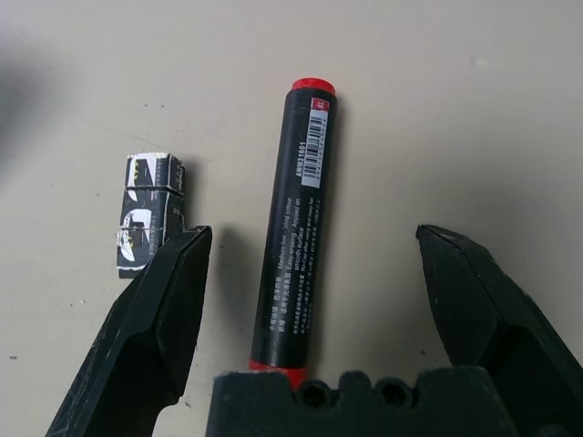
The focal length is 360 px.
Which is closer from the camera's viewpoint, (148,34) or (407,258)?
(407,258)

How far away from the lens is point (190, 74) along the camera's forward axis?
0.464ft

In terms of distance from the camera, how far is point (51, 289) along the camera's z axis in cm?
13.1

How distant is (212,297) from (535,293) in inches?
4.12

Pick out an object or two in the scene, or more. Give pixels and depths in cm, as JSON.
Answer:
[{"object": "black marker", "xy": [297, 228], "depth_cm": 11.3}]

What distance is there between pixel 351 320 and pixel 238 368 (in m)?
0.04

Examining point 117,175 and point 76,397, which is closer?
point 76,397

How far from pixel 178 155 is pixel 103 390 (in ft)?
0.30

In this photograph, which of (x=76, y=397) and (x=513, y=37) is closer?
(x=76, y=397)

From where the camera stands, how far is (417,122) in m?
0.13

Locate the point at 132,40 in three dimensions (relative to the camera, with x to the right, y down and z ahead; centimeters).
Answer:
(-6.4, -7.4, 14.8)

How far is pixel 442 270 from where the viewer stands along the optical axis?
0.10 metres

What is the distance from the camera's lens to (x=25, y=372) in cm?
12.6

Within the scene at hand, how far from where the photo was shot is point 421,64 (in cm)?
13.1

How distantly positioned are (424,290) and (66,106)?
156 mm

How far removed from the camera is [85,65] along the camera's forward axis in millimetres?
149

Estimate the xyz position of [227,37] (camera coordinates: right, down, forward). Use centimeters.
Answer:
(-2.3, -7.2, 14.3)

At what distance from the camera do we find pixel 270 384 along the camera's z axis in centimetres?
6.0
